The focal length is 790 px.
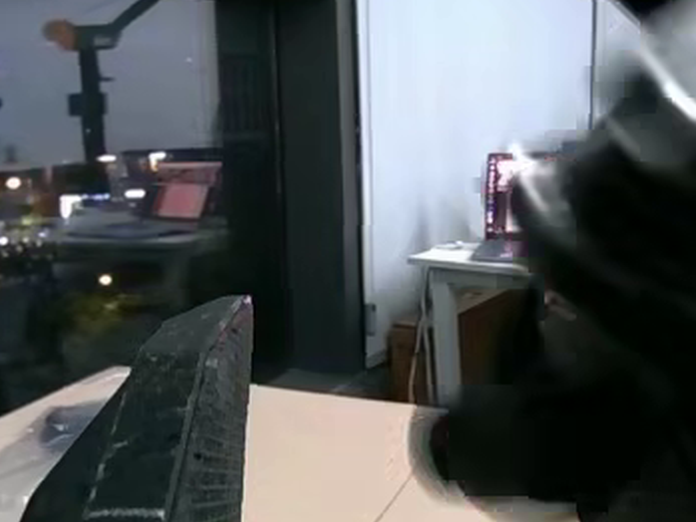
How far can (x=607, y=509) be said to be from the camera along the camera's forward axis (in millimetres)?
83

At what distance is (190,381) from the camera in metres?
0.07

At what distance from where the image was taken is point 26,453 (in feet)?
2.17

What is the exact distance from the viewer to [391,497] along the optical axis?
0.57 metres

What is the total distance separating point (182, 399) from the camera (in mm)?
70

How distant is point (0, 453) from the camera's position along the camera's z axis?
66.5cm
